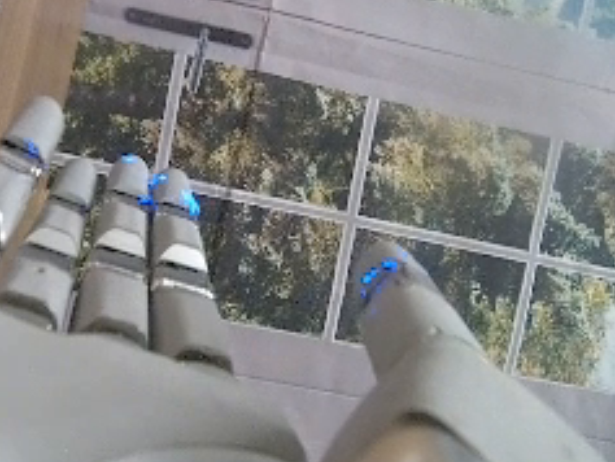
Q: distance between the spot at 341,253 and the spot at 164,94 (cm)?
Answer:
22.8 cm
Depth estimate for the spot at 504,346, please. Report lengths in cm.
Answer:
65.7 cm
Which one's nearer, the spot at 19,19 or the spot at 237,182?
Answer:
the spot at 19,19
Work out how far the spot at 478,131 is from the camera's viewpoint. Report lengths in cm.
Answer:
62.5 cm
